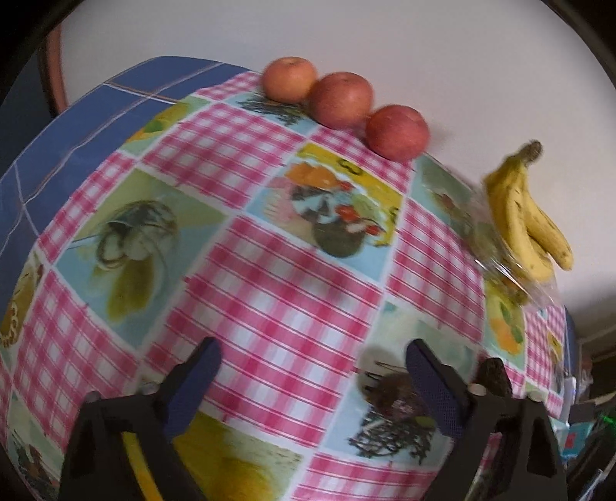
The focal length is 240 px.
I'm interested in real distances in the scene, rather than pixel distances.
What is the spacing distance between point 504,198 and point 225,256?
0.836ft

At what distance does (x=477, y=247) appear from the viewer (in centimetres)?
21.4

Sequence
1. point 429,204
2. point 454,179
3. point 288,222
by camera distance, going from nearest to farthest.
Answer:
1. point 288,222
2. point 429,204
3. point 454,179

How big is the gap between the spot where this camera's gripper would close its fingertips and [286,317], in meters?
0.025

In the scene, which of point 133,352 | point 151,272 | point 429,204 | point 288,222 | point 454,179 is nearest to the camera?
point 133,352

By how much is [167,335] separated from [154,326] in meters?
0.010

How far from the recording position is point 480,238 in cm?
20.5

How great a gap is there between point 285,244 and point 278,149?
10.2 cm

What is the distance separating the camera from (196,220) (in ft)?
0.508

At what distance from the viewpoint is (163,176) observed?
0.160m

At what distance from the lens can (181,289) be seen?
136mm

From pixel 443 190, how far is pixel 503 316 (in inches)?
7.02

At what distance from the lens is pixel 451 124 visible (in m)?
0.244

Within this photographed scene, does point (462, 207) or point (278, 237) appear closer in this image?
point (278, 237)

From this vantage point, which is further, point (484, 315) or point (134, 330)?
point (484, 315)

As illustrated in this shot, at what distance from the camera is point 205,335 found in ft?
0.427

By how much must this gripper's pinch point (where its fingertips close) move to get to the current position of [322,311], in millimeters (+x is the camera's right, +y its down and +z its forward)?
(7, -8, 26)

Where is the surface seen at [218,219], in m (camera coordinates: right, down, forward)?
(-0.067, -0.037, 0.160)

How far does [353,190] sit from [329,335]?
0.427 feet

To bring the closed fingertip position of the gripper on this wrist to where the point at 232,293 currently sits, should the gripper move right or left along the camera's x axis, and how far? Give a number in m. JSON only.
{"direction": "left", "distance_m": 0.051}

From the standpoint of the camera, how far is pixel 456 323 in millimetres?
179

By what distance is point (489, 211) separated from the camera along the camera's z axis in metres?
0.189

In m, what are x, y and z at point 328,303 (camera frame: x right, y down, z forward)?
(0.011, 0.022, 0.159)

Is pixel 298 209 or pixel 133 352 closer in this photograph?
pixel 133 352

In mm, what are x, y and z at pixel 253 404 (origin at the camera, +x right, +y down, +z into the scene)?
(-35, 80, 123)

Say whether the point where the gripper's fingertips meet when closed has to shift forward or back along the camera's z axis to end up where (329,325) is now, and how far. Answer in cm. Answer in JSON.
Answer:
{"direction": "forward", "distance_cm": 2.4}

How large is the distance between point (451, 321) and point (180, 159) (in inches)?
10.98
